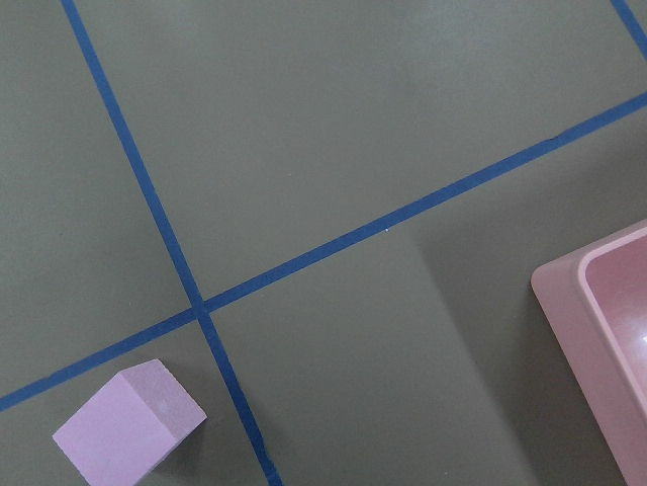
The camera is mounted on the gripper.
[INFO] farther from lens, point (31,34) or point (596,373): point (31,34)
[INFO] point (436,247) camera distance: 359 mm
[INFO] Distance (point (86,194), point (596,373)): 392 mm
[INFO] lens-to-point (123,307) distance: 372 mm
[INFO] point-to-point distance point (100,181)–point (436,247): 273 mm
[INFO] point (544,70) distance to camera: 364 mm
